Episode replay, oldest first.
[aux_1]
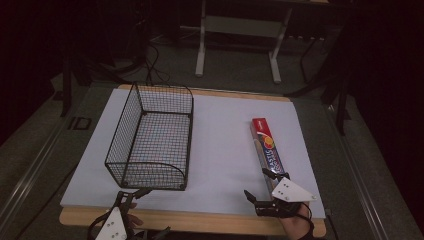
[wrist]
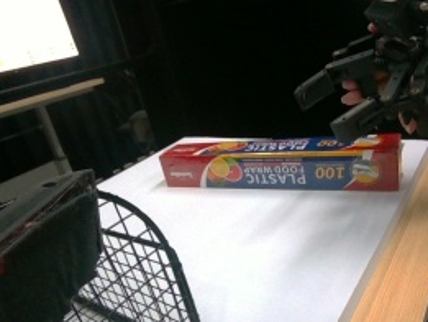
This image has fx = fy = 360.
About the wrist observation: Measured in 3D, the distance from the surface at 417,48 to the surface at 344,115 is 85 millimeters.
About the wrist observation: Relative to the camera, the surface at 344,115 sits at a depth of 286 millimeters.
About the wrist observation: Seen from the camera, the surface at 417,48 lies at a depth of 288 millimeters.
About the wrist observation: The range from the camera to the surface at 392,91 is 279 millimeters.
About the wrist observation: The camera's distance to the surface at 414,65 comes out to 288 millimeters.
